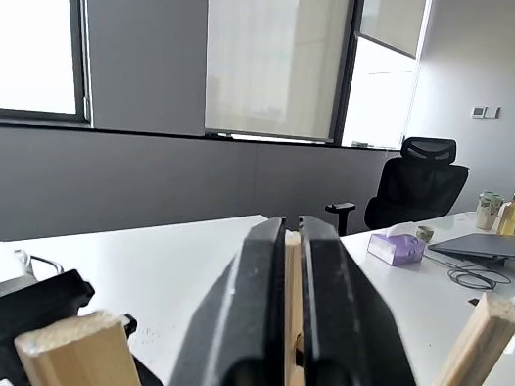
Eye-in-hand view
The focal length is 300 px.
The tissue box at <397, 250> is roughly 0.079 m across.
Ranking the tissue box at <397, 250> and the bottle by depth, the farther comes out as the bottle.
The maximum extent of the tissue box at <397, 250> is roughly 0.146 m.
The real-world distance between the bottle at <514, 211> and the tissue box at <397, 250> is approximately 0.625 m.
